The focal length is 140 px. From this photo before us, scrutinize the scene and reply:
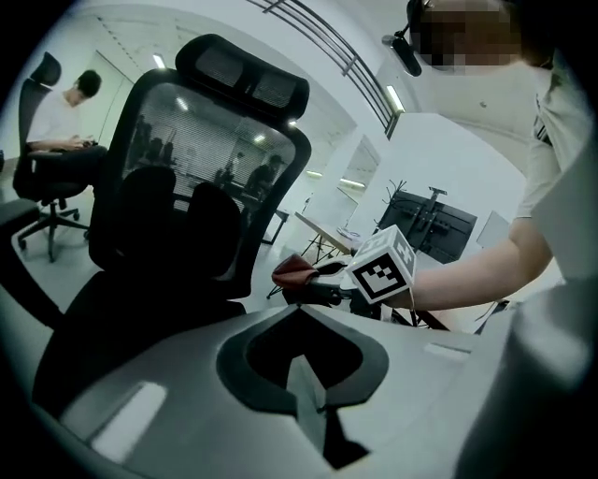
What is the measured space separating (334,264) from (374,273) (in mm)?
115

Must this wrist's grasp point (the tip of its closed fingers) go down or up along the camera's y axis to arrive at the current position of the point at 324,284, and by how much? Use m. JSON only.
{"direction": "down", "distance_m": 0.027}

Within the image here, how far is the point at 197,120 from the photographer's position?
0.227 metres

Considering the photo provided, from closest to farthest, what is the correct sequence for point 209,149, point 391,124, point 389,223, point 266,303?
1. point 209,149
2. point 266,303
3. point 389,223
4. point 391,124

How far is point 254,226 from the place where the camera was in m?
0.357

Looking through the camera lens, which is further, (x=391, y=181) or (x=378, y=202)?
(x=378, y=202)

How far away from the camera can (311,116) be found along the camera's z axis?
241.8cm

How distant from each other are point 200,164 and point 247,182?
11.8 cm

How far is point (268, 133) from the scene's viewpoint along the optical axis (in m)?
0.320

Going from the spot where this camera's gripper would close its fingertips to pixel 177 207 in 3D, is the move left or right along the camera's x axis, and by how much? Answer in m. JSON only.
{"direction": "left", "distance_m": 0.274}

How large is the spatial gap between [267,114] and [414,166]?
2663 mm

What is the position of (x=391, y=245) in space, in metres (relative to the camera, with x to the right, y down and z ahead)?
(0.108, 0.010, 0.148)

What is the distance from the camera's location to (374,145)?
2.117 metres

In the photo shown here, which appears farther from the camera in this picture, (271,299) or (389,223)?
(389,223)

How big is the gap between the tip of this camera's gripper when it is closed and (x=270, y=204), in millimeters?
303

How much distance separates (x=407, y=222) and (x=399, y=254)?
188.8cm

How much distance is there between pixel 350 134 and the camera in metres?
1.883

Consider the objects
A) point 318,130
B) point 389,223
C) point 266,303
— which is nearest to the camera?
point 266,303

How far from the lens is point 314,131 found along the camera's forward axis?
2985 mm

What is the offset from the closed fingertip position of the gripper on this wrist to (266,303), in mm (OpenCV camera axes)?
(-258, 477, 932)

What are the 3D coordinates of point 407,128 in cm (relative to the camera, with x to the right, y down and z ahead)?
(216.6, -214.2, 195.4)

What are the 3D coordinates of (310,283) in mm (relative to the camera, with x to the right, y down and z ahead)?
(22, 85, 246)

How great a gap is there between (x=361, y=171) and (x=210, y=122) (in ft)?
15.379

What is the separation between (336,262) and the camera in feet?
0.885

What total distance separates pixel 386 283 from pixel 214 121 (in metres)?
0.463

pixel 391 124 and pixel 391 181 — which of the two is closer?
pixel 391 181

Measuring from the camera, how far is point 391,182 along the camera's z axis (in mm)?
2106
